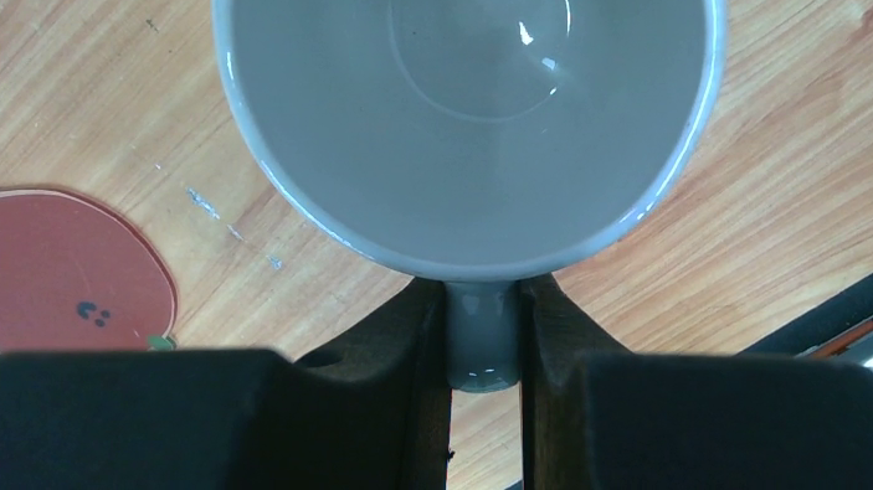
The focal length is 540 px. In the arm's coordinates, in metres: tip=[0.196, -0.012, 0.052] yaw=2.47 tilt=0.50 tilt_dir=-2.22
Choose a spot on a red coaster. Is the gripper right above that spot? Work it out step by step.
Red coaster: pixel (85, 297)
Spot straight below the gripper: (491, 259)
Offset right in the picture ≈ -0.160 m
Offset up in the picture ≈ -0.040 m
Picture right, in the arm's axes = (cos(yaw), sin(yaw)) = (cos(2.47), sin(2.47)) = (-0.783, 0.622)
Picture up, in the arm's axes = (-sin(yaw), cos(yaw)) = (-0.622, -0.783)
Move = offset right × picture right + offset up × picture up = -0.160 × (-0.783, 0.622) + (-0.040) × (-0.622, -0.783) = (0.150, -0.068) m
Goal = tip + move = (0.196, -0.012) + (0.150, -0.068) = (0.346, -0.080) m
Length of the move = √(0.150² + (-0.068)²) = 0.165 m
Lined up (within 0.02 m)? 0.165 ≥ 0.02, so no
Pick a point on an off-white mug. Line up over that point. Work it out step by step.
Off-white mug: pixel (468, 37)
Spot straight below the gripper: (491, 259)
Offset right in the picture ≈ -0.008 m
Offset up in the picture ≈ 0.057 m
Picture right, in the arm's axes = (cos(yaw), sin(yaw)) = (cos(2.47), sin(2.47)) = (-0.783, 0.622)
Picture up, in the arm's axes = (-sin(yaw), cos(yaw)) = (-0.622, -0.783)
Move = offset right × picture right + offset up × picture up = -0.008 × (-0.783, 0.622) + 0.057 × (-0.622, -0.783) = (-0.029, -0.050) m
Goal = tip + move = (0.196, -0.012) + (-0.029, -0.050) = (0.167, -0.062) m
Length of the move = √((-0.029)² + (-0.050)²) = 0.058 m
Lined up to begin with (within 0.02 m)? 0.058 ≥ 0.02, so no
